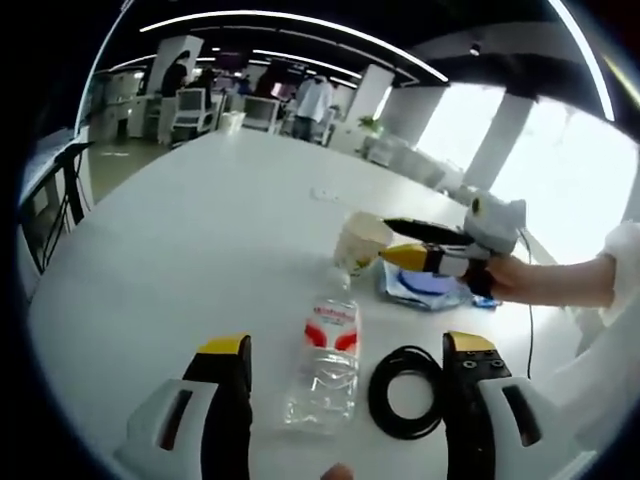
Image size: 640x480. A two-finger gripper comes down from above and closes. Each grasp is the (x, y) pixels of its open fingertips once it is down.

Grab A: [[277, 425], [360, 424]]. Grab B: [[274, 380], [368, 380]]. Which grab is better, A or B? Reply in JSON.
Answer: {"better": "B", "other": "slips"}

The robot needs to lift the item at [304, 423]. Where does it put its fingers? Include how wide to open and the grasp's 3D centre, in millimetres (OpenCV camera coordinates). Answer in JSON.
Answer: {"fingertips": [[284, 354], [360, 363]], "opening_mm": 71, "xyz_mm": [-15, 101, 170]}

